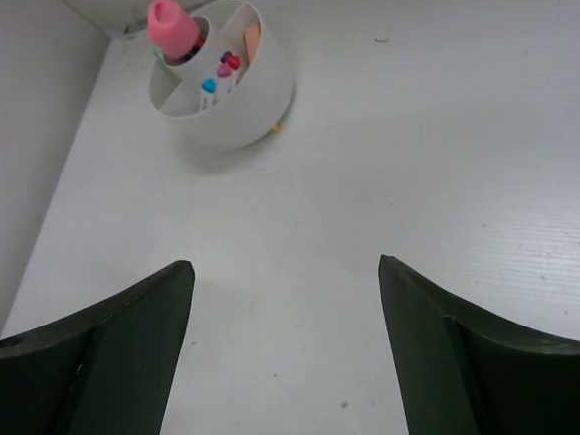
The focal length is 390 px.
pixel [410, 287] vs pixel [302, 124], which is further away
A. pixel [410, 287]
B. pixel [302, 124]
B
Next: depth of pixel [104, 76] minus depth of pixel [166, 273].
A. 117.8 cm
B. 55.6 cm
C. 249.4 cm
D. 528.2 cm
B
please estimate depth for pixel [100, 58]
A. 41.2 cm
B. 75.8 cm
B
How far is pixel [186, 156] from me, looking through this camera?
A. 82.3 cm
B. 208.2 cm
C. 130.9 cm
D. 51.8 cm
D
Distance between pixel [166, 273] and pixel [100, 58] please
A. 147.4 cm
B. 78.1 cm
B
